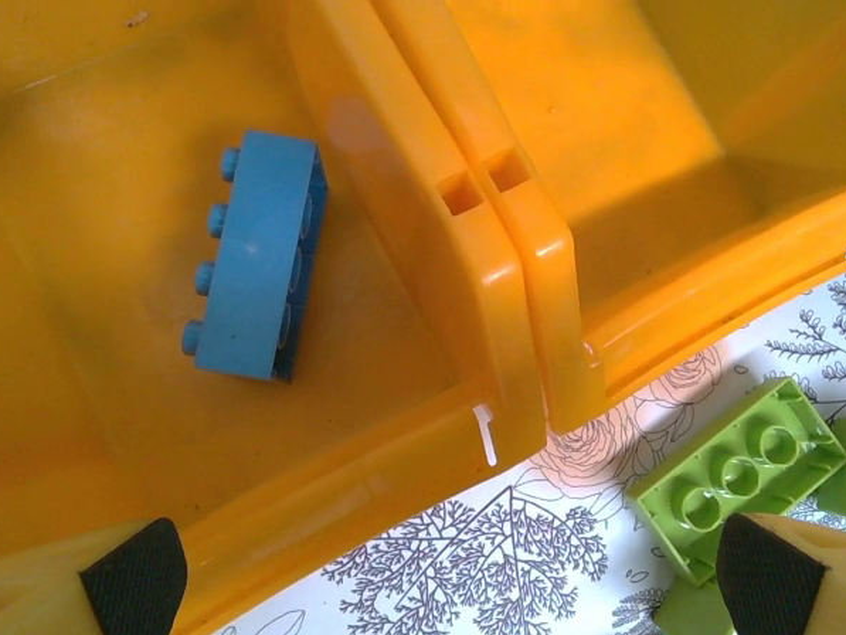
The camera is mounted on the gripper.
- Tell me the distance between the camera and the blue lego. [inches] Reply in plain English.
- It's about 5.5 in away.
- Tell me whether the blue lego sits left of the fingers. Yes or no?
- yes
